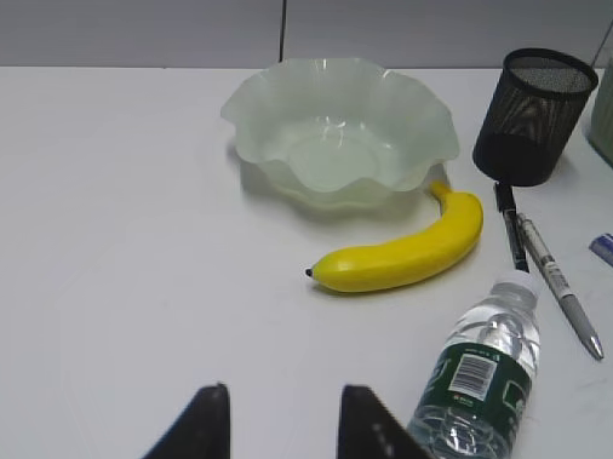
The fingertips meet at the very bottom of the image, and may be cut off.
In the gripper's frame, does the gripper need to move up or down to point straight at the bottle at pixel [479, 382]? For pointing at the bottle at pixel [479, 382], the required vertical shift in gripper coordinates is down.
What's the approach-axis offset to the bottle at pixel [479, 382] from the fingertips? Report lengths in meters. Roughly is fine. Around 0.21 m forward.
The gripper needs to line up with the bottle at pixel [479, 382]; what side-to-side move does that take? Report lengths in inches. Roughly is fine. 5 in to the right to line up with the bottle at pixel [479, 382].
